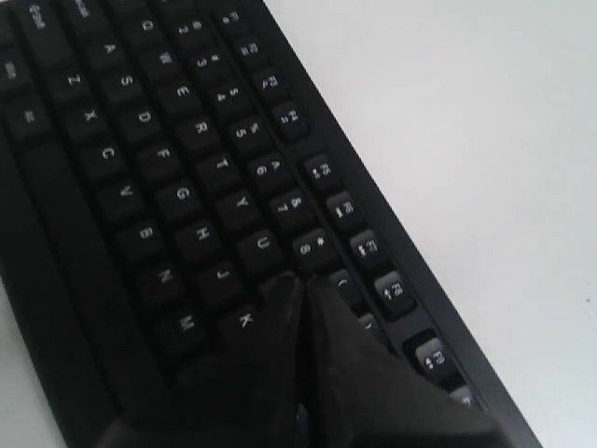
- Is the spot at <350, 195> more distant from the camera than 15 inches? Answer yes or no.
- no
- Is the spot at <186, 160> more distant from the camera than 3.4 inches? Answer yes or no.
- yes
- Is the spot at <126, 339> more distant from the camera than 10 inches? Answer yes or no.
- no
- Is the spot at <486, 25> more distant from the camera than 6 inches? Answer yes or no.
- yes
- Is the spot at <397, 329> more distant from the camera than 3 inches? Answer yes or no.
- yes
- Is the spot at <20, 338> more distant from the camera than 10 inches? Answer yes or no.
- no
